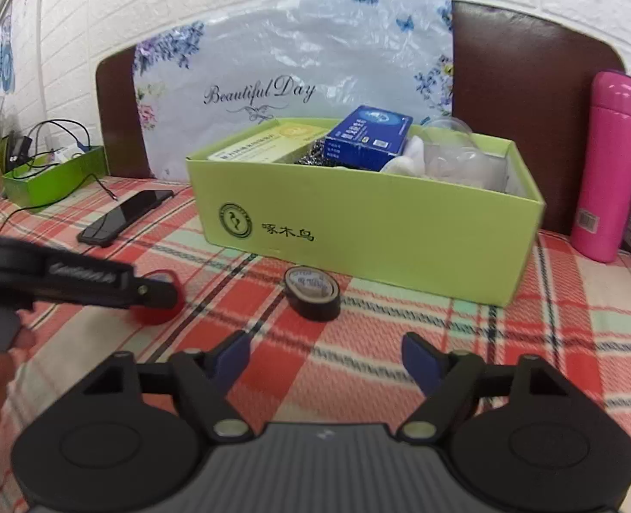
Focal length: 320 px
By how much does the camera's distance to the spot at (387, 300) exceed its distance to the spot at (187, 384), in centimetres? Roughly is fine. 16
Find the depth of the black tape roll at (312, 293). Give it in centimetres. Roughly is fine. 21
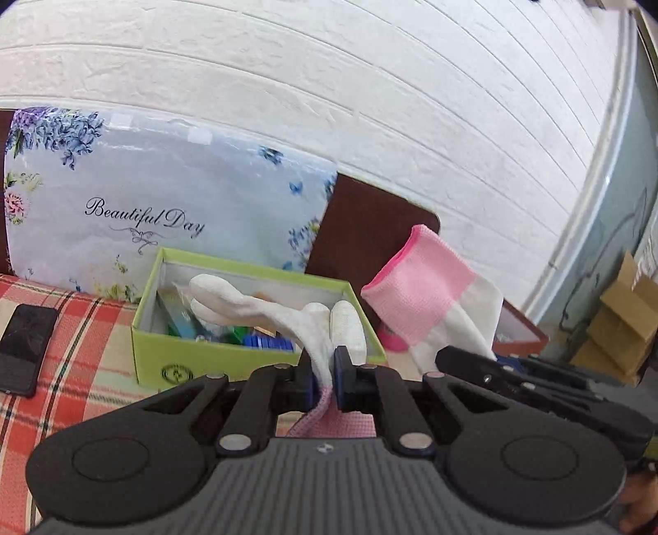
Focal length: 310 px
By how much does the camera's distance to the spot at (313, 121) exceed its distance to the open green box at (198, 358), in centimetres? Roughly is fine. 10
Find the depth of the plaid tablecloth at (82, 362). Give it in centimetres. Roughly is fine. 26
